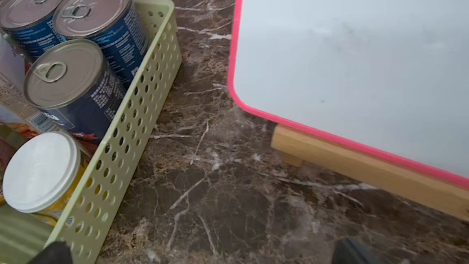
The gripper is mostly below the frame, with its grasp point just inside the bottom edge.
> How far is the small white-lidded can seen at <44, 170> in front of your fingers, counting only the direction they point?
11.9 centimeters
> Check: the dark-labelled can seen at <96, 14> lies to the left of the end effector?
yes
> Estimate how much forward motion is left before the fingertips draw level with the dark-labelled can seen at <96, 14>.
23.0 centimeters
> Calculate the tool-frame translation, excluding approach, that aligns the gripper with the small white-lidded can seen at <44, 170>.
13.1 centimeters left, 6.5 centimeters down
